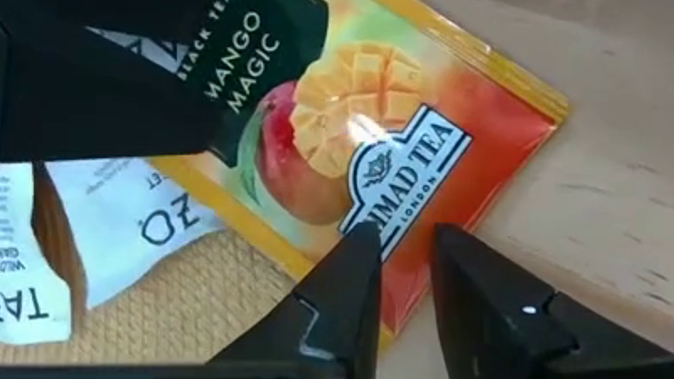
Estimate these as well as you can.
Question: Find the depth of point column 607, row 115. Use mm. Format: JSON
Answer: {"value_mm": 98}

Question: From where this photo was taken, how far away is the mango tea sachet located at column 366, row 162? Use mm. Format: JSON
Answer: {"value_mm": 114}

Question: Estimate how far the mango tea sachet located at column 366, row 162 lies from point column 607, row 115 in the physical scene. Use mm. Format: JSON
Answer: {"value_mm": 47}

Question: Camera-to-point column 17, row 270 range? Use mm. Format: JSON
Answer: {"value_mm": 169}

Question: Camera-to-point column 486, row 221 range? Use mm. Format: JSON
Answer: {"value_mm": 110}

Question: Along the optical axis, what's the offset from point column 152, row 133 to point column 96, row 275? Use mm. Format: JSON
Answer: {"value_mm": 52}

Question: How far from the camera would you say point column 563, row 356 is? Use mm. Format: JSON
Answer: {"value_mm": 60}

